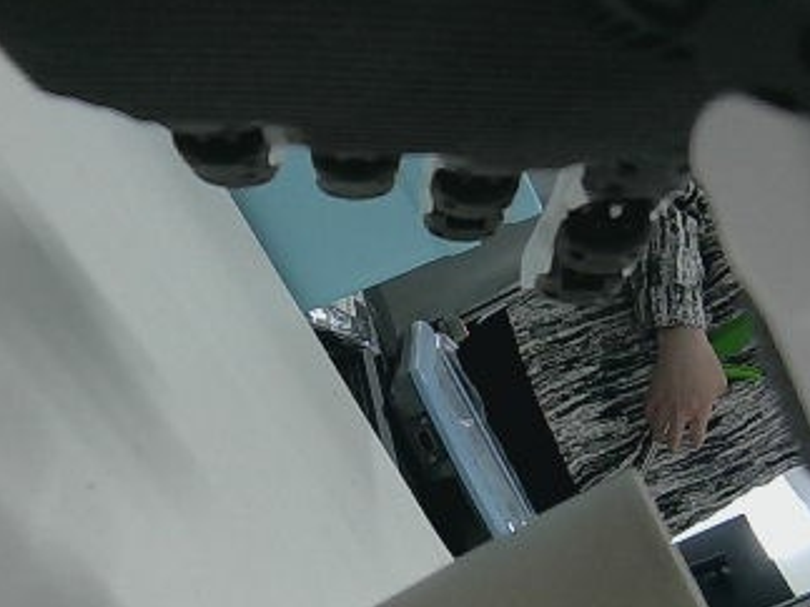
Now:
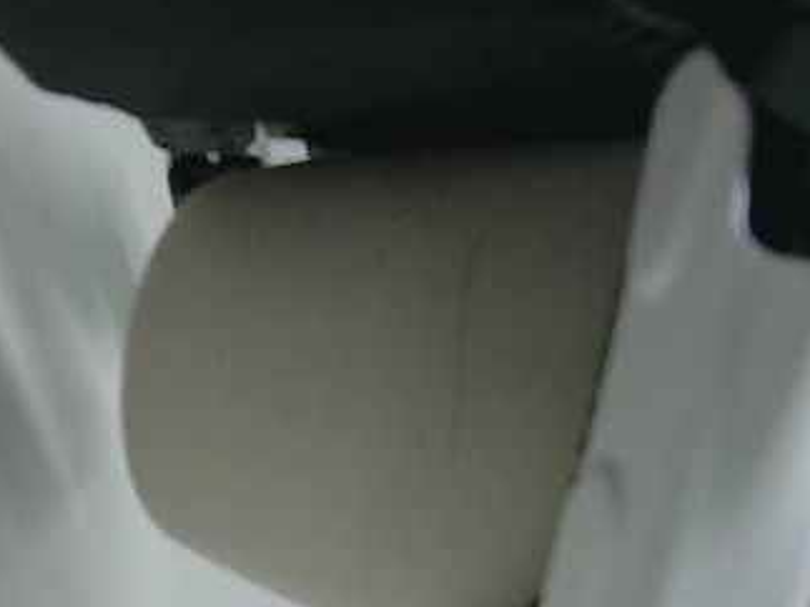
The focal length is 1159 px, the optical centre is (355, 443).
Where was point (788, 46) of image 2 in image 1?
on the gripper
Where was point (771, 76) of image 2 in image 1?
on the gripper
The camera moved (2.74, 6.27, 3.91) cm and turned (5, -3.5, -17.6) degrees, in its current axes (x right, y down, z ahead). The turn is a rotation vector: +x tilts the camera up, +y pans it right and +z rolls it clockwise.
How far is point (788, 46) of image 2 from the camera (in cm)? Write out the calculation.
Same point in image 1: it moves with the camera, so can't triangulate
Depth by eye ≈ 7.1 cm
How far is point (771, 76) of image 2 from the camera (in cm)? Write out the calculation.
Same point in image 1: it moves with the camera, so can't triangulate
Depth by eye ≈ 7.2 cm
